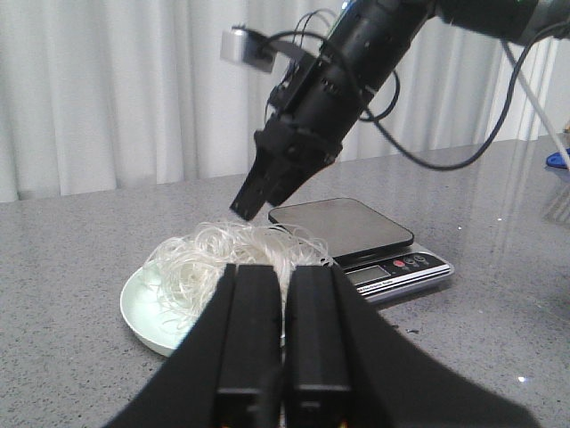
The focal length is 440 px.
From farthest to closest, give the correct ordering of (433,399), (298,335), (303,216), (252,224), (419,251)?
(252,224), (303,216), (419,251), (298,335), (433,399)

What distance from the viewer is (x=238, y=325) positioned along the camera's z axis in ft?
0.286

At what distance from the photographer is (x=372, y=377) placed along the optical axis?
0.067 m

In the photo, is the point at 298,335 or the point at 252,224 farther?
the point at 252,224

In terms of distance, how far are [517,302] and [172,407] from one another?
46.6cm

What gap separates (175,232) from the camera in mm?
579

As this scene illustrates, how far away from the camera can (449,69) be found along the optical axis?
0.998 metres

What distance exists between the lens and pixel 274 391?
76mm

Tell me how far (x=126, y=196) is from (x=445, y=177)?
1.899ft

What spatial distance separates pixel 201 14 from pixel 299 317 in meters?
0.720

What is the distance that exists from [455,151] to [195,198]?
0.651 metres

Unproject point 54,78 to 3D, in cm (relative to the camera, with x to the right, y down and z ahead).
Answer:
(-32.8, -16.5, 62.6)

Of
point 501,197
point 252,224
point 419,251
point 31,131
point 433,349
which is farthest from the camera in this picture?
point 501,197

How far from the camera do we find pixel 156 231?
580 mm

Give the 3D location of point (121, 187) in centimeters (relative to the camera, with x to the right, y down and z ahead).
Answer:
(-28.0, -1.1, 74.8)

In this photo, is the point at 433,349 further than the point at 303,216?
No

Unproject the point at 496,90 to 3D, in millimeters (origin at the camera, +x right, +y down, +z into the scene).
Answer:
(521, -256, 1089)

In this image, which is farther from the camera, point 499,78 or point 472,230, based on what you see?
point 499,78

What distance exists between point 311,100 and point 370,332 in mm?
273

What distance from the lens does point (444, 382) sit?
2.61 inches

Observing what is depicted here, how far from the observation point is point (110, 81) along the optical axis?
0.691m

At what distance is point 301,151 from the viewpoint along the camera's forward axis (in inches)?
13.50

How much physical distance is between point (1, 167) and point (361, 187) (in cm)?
56.5
